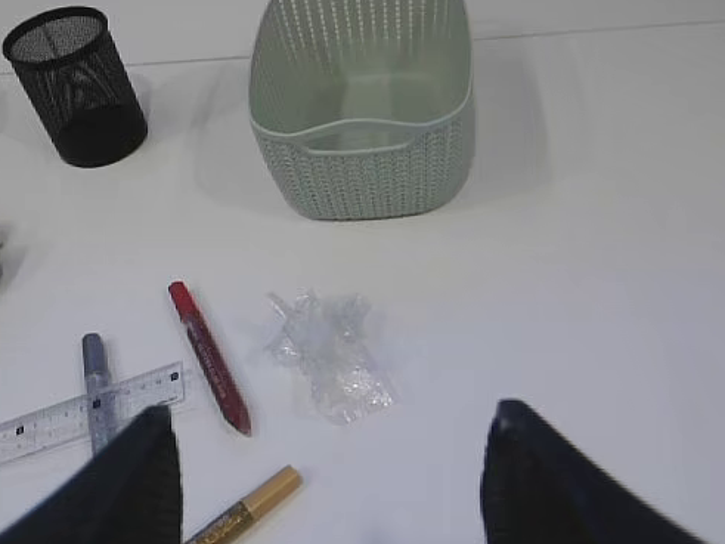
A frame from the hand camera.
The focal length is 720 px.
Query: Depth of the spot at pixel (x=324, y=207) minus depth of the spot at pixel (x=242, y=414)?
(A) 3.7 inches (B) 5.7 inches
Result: A
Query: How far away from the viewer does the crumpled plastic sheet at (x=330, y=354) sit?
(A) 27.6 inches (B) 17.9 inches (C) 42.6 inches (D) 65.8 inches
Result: B
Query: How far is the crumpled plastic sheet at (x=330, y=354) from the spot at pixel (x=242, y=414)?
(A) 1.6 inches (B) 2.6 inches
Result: B
